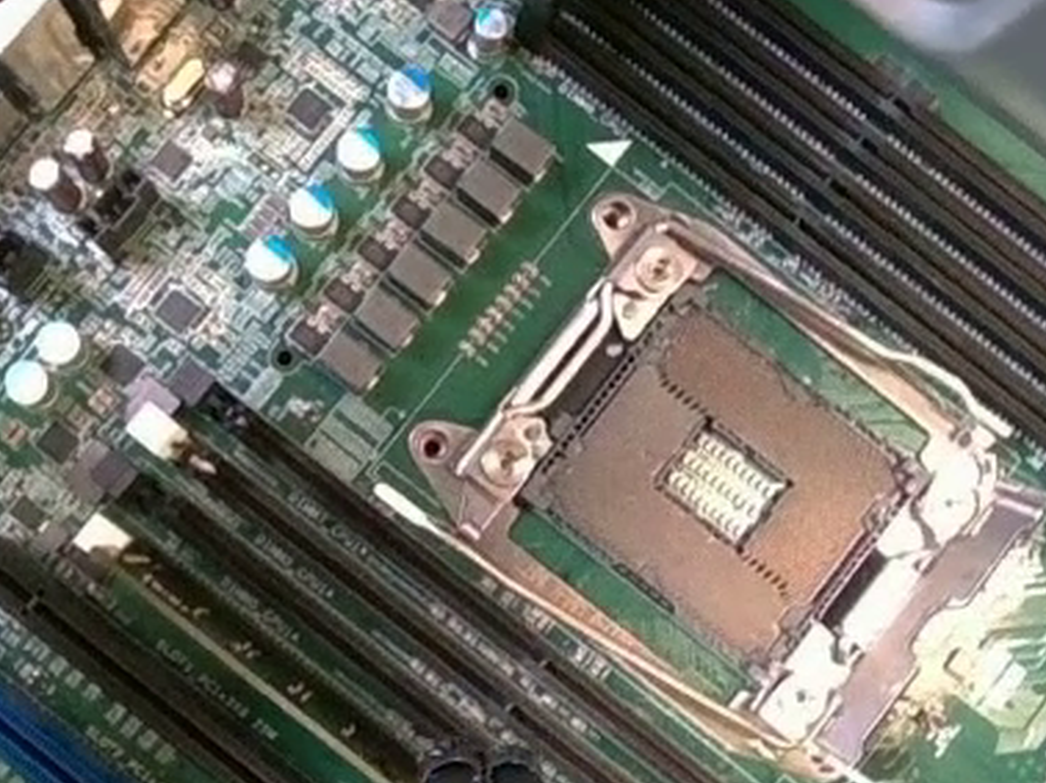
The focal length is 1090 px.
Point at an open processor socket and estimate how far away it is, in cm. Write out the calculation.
Location: (718, 477)
Endpoints: (554, 342), (923, 624)
Apparent span = √((923 − 554)² + (624 − 342)²) = 464 px
Actual span ≈ 8.4 cm
Distance = focal length × actual span / apparent span = 1090 × 8.4 / 464 = 19.7 cm
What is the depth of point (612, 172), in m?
0.209
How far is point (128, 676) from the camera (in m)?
0.194
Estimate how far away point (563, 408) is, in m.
0.205
